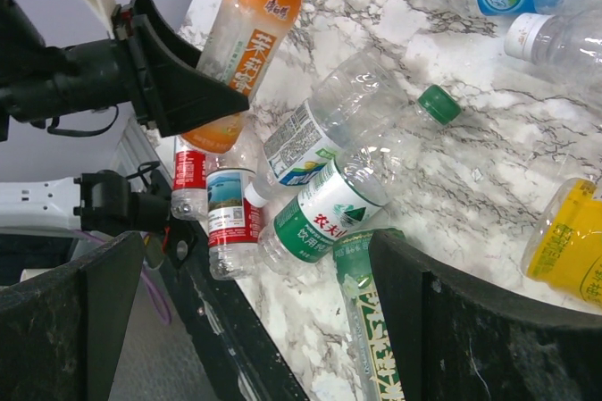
What's the lateral misalignment of the yellow bottle at (585, 254) relative to the jaws?

6.8 inches right

How far forward must the end effector still travel before its fingertips draw even with the yellow bottle at (585, 254)?

About 0.7 inches

